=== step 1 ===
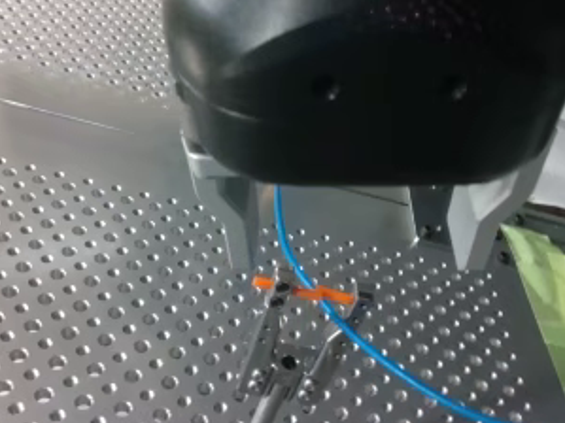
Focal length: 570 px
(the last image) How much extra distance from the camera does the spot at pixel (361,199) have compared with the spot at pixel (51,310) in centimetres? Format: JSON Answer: {"value_cm": 15.7}
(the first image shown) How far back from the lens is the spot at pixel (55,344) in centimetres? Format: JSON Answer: {"value_cm": 32.4}
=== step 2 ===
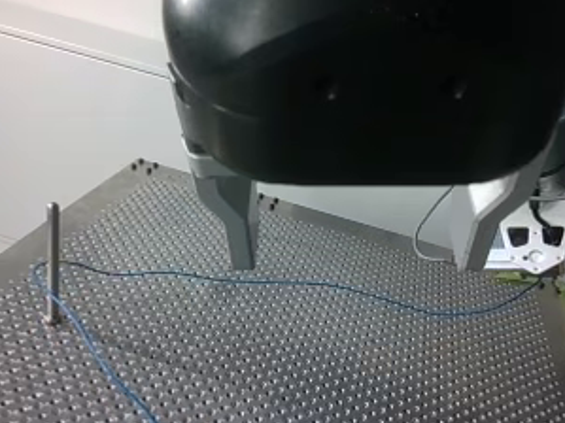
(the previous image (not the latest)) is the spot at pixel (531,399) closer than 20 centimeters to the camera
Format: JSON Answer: {"value": false}
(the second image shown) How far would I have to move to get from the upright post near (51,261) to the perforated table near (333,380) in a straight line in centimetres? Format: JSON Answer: {"value_cm": 35.1}
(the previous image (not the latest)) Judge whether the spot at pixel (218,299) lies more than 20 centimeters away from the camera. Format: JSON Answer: {"value": true}
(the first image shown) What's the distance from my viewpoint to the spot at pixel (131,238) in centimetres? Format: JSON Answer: {"value_cm": 39.5}
